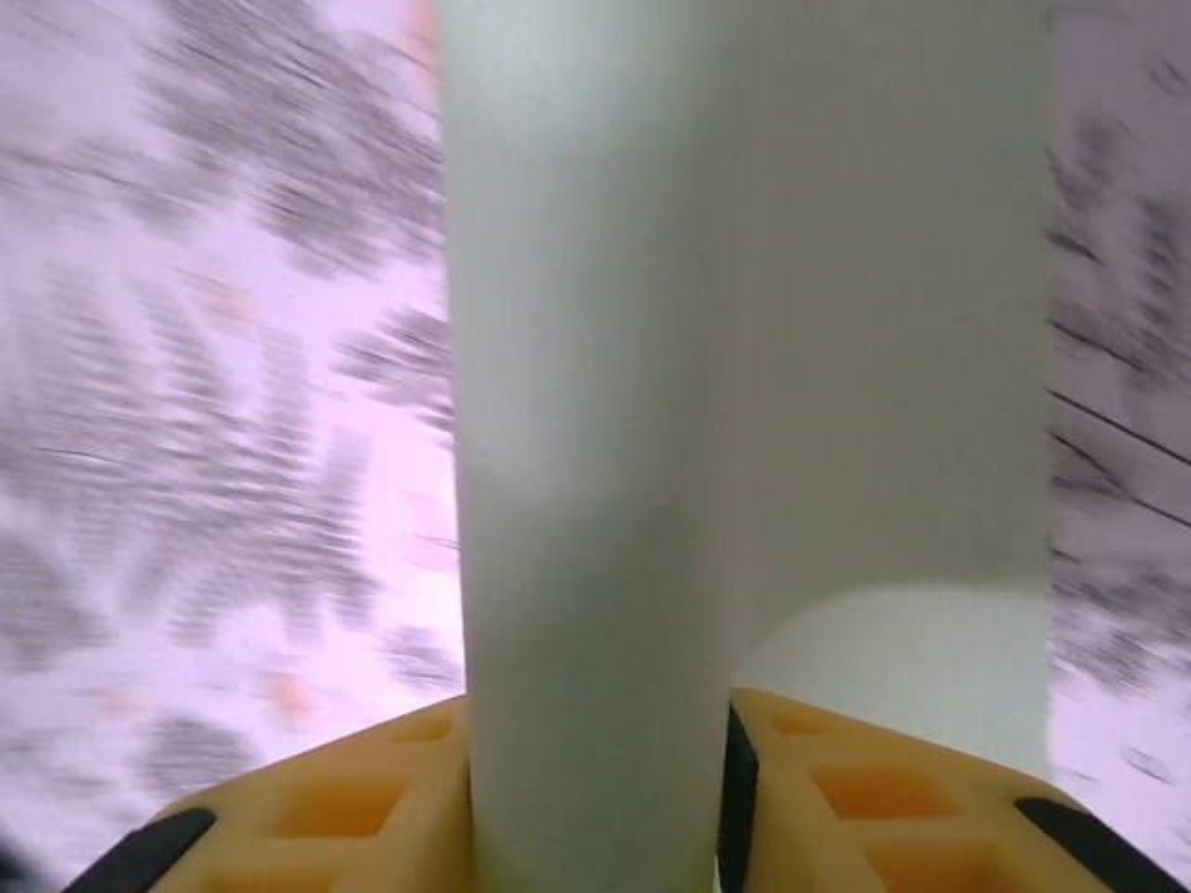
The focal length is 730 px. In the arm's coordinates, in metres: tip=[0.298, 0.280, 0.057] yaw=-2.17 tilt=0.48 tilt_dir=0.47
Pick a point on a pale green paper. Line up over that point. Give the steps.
Pale green paper: at (596, 373)
Where the gripper would land: (610, 722)
Error right in the image ≈ 0.010 m
Error up in the image ≈ 0.048 m
Image right, in the arm's axes = (cos(yaw), sin(yaw)) = (cos(-2.17), sin(-2.17)) = (-0.564, -0.826)
Image up, in the arm's axes = (-sin(yaw), cos(yaw)) = (0.826, -0.564)
Move = error right × image right + error up × image up = 0.010 × (-0.564, -0.826) + 0.048 × (0.826, -0.564) = (0.034, -0.035) m
Goal = tip + move = (0.298, 0.280) + (0.034, -0.035) = (0.332, 0.245) m
Length of the move = √(0.034² + (-0.035)²) = 0.049 m
Lined up before moving (within 0.02 m)? 0.049 ≥ 0.02, so no
